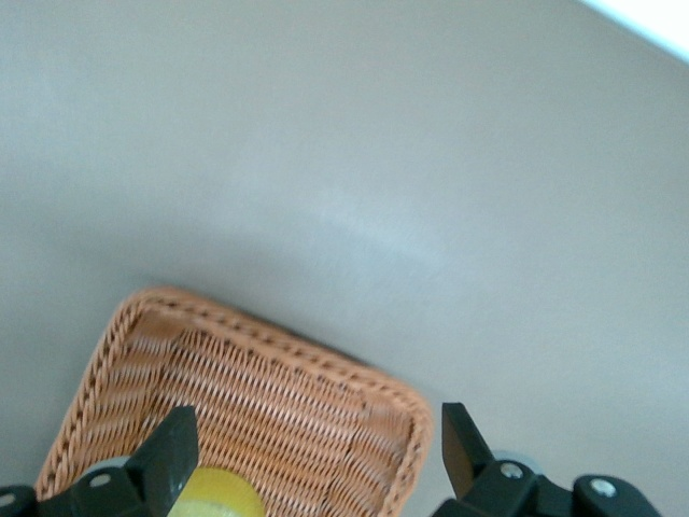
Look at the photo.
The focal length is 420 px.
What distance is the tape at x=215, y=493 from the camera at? 0.322 metres
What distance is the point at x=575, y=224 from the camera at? 0.378 metres
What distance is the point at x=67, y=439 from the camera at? 0.285 metres
